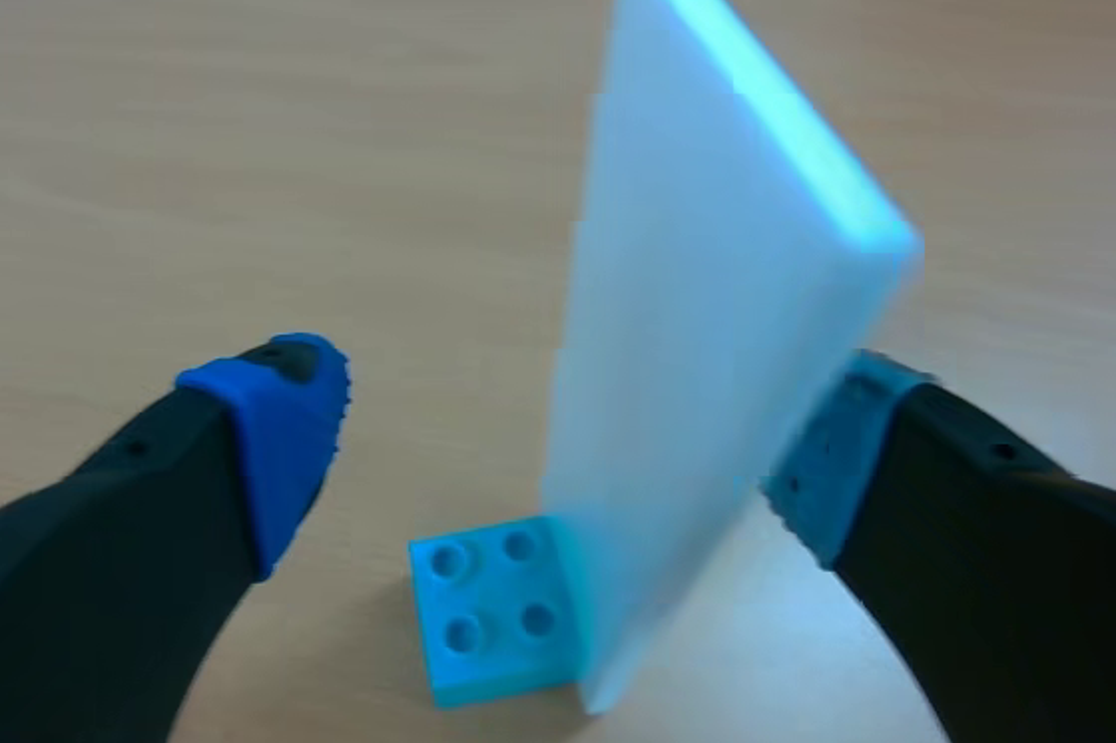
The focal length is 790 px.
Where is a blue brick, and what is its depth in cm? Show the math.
Location: (493, 604)
Opposite edges: (420, 626), (569, 597)
Span in pixels = √((569 − 420)² + (626 − 597)²) = 152 px
Real span ≈ 3.1 cm
Distance from the camera = focal length × real span / span in pixels = 790 × 3.1 / 152 = 16.1 cm
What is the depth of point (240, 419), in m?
0.10
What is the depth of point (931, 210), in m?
0.28
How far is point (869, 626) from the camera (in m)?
0.19
